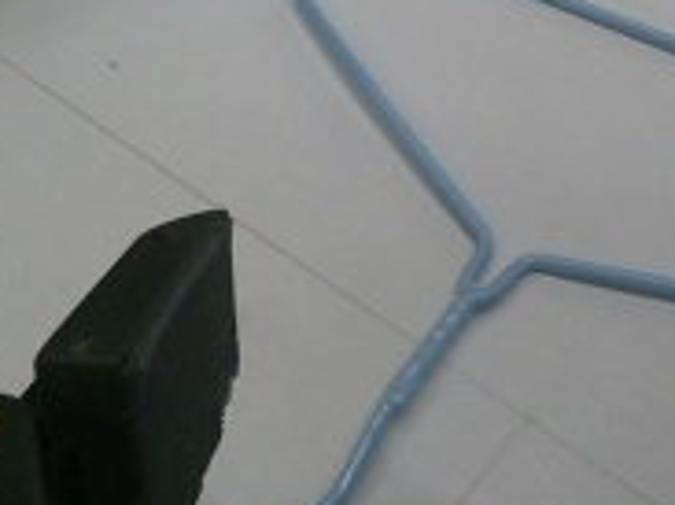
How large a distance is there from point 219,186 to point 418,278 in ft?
0.223

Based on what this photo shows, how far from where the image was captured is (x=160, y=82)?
0.878 feet

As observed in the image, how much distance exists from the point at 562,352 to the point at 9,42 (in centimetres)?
22.3

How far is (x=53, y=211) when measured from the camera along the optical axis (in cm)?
24.0

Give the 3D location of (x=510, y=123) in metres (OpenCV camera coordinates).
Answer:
(0.052, -0.038, 0.233)

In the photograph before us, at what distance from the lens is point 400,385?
0.616 ft

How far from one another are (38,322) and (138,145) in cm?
6.4

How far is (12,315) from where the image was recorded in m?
0.220

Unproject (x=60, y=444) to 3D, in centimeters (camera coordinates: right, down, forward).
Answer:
(-2.4, 1.7, 7.2)

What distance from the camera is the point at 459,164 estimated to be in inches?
8.95

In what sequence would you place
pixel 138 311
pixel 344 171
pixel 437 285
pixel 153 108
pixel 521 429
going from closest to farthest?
pixel 138 311
pixel 521 429
pixel 437 285
pixel 344 171
pixel 153 108

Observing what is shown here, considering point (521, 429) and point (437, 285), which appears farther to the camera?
point (437, 285)

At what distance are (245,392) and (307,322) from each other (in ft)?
0.076

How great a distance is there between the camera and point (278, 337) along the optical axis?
0.664 ft

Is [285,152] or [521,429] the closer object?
[521,429]

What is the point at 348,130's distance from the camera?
0.794ft

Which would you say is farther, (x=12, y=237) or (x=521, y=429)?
(x=12, y=237)

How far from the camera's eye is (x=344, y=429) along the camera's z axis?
185 mm

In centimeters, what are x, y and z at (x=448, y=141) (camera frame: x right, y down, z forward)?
(3.3, -3.3, 23.3)

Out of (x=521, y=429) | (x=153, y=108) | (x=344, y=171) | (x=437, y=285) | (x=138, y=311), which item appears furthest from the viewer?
(x=153, y=108)

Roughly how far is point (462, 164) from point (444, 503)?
0.319 ft

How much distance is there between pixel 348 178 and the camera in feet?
0.756

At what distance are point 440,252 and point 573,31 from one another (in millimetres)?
97
